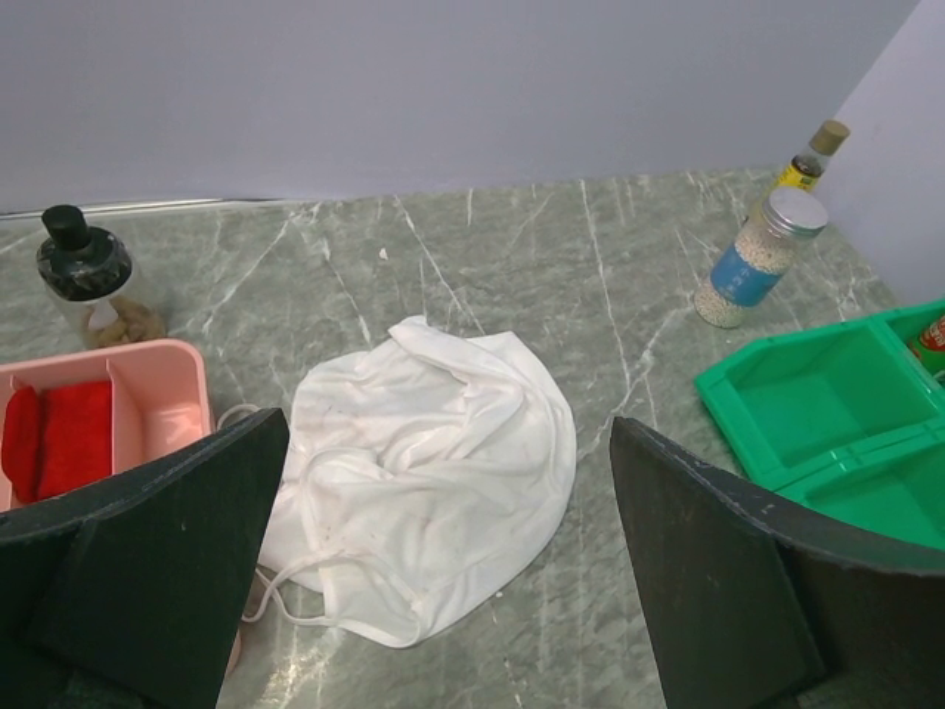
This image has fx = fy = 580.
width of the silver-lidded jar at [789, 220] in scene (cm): 5.6
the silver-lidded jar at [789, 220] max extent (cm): 15.4
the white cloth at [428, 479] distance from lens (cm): 44.8
